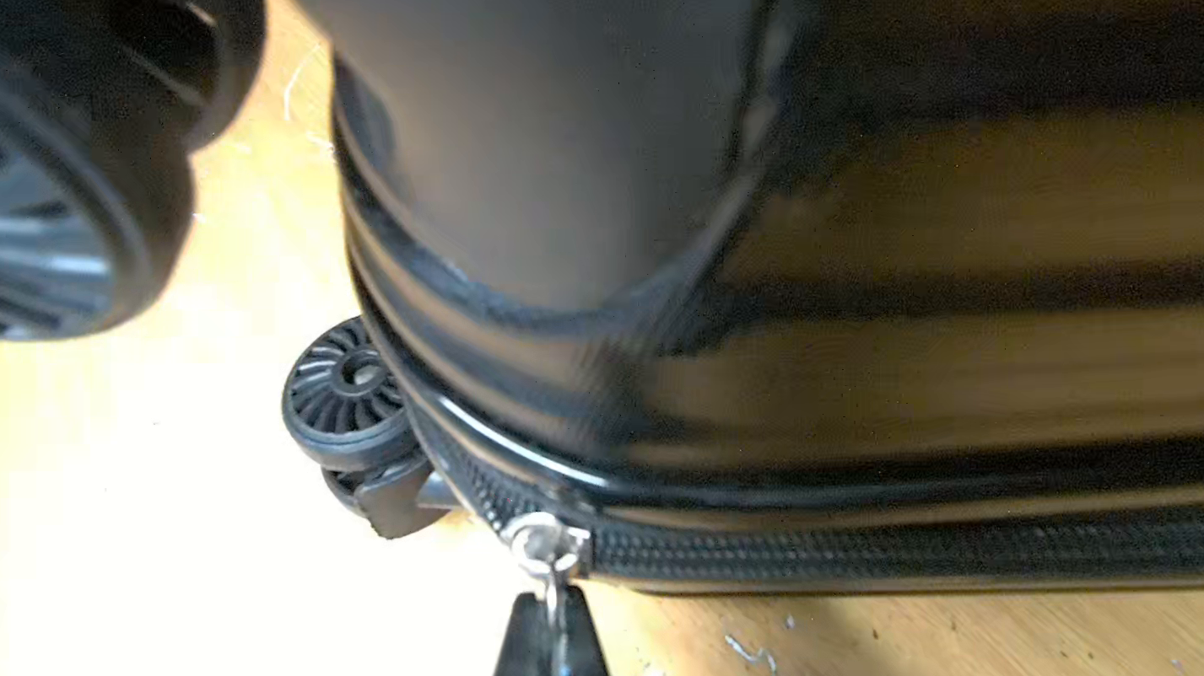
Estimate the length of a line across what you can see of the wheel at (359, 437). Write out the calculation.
Actual size ≈ 6.0 cm
Endpoints: (308, 347), (412, 532)
Size in pixels = sqrt((412 - 308)^2 + (532 - 347)^2) = 212 px
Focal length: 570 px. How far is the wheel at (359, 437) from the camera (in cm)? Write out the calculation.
Distance = focal length * actual size / size in pixels = 570 * 6.0 / 212 = 16.1 cm
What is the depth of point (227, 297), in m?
0.254
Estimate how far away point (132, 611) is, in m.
0.188
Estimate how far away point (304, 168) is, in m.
0.294
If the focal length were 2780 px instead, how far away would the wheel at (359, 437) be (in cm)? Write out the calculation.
Distance = focal length * actual size / size in pixels = 2780 * 6.0 / 212 = 78.7 cm
